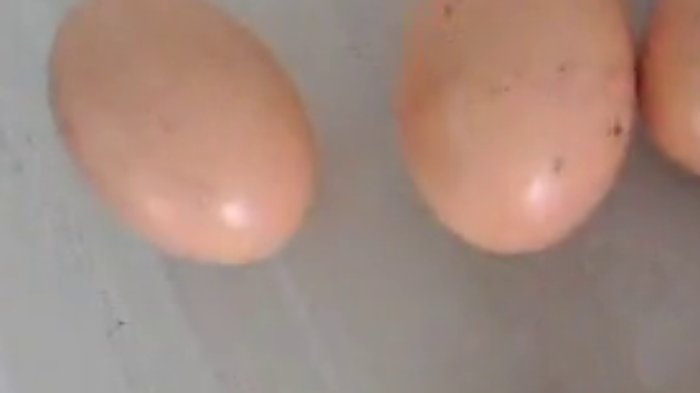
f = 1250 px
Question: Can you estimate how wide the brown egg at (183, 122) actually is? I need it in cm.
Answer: 4.0 cm

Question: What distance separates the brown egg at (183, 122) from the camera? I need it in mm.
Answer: 222 mm

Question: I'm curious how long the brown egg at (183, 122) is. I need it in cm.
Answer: 5.7 cm

